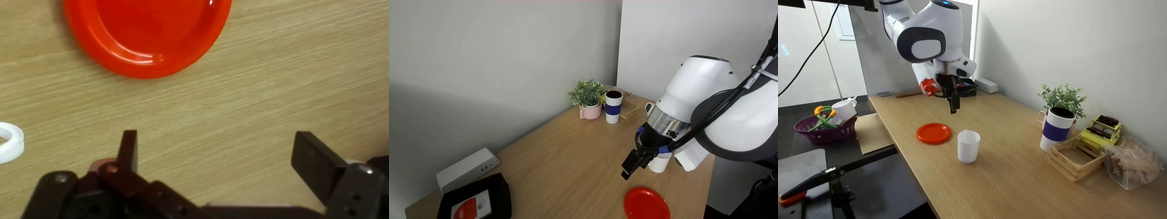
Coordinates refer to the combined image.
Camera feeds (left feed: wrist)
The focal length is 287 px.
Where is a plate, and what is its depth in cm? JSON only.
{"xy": [148, 10], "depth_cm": 23.3}
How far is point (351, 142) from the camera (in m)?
0.398
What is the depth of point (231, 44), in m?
0.274
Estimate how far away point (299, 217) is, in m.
0.091
